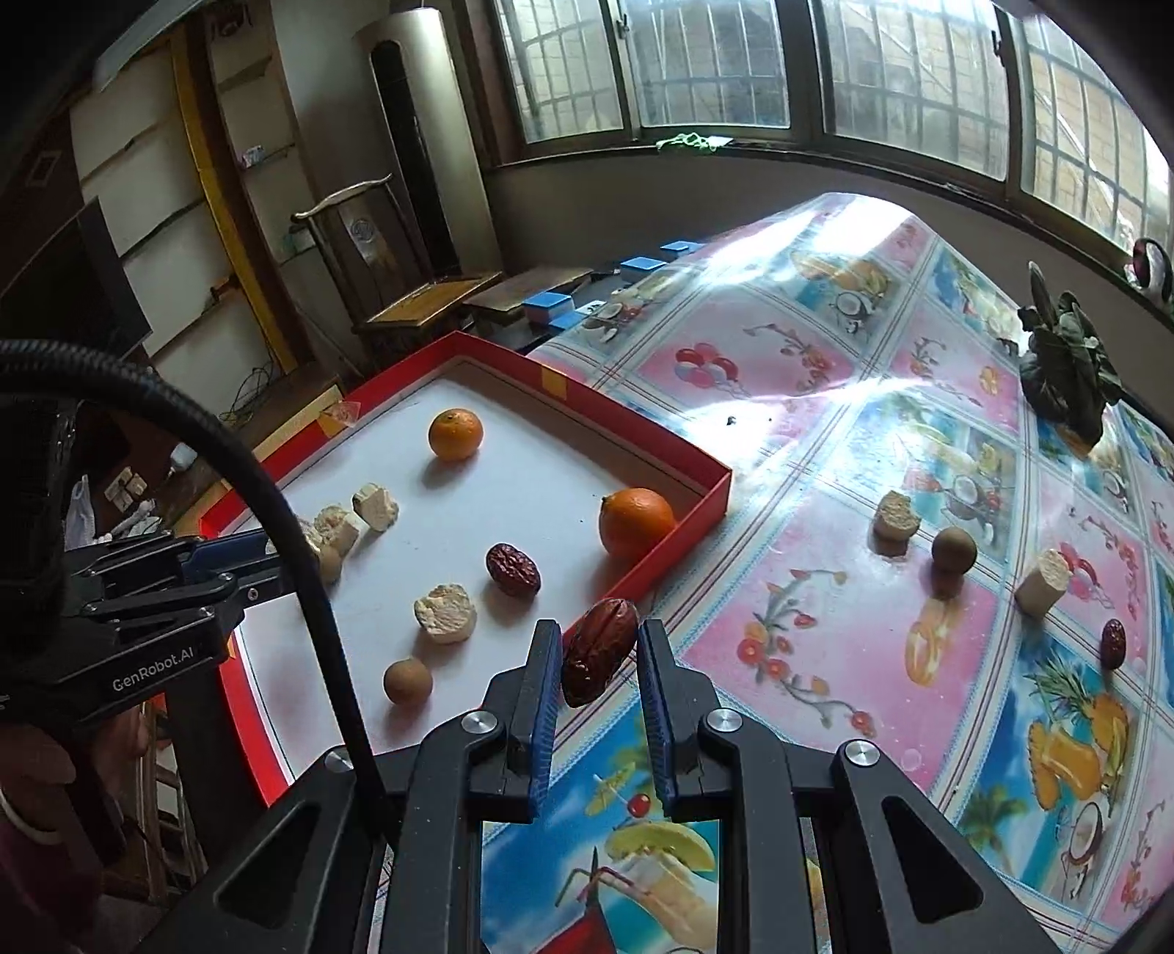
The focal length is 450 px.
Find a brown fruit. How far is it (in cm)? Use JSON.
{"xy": [605, 637], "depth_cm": 11.6}
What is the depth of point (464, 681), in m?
0.184
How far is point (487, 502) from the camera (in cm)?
24.8
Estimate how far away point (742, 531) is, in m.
0.220
